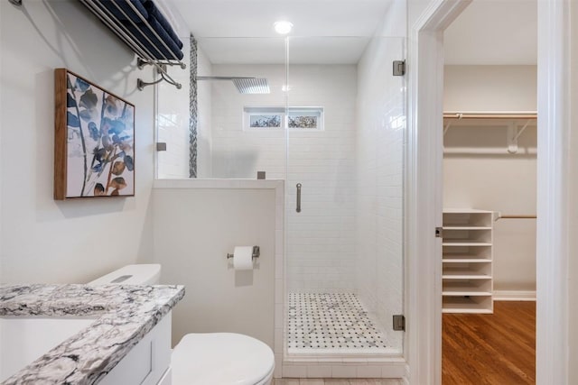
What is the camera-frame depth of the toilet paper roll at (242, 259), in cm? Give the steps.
Edge pixels: (243, 246), (243, 270)
Real span across the line of sight ~ 13.8 cm
Span in pixels = 270 - 246 = 24 px
Focal length ~ 290 px
Depth = focal length * real span / span in pixels = 290 * 13.8 / 24 = 166.8 cm
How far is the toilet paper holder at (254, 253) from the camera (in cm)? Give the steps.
Edge pixels: (226, 253), (260, 253)
Real span across the line of sight ~ 20.1 cm
Span in pixels = 260 - 226 = 34 px
Depth = focal length * real span / span in pixels = 290 * 20.1 / 34 = 171.4 cm
